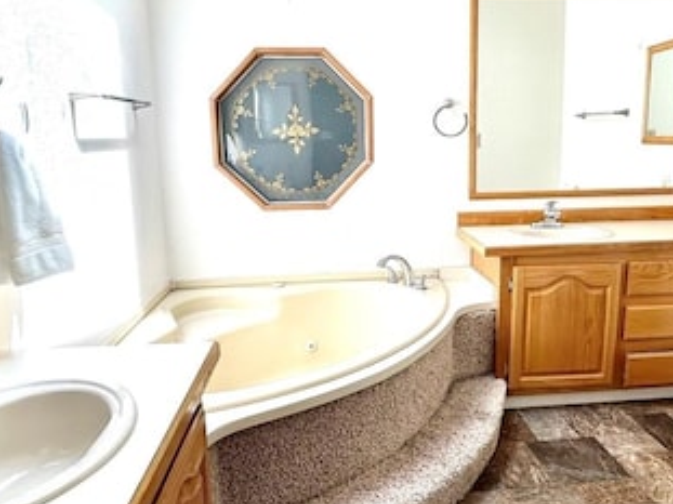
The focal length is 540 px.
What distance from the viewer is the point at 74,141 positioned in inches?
74.3

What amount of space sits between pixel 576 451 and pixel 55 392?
2023 mm

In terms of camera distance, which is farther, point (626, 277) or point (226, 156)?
point (226, 156)

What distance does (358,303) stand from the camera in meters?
2.82

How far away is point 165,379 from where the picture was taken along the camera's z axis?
46.3 inches

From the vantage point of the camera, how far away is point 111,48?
2.21m

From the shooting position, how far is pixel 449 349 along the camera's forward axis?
2.37 meters

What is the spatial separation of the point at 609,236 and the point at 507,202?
22.2 inches

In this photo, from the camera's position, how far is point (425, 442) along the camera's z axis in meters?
2.07

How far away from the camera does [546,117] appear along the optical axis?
9.18 feet

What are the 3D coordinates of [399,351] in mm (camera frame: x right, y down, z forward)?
(238, 362, 1974)

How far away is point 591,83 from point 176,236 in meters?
2.35

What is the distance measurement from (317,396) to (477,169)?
66.3 inches

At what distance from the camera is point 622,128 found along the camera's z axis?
2.81 metres

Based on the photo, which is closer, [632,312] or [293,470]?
[293,470]

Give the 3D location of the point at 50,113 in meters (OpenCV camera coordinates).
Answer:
(-0.88, -0.43, 1.74)

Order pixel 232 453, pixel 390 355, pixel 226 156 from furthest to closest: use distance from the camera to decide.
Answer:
1. pixel 226 156
2. pixel 390 355
3. pixel 232 453

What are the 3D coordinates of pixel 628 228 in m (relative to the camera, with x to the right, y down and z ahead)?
(1.53, -0.13, 2.72)

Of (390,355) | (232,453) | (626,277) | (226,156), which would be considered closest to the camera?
(232,453)

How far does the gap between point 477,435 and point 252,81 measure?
6.48 feet

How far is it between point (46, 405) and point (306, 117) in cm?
198

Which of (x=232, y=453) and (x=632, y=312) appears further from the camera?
(x=632, y=312)

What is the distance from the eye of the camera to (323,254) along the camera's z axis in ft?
9.66
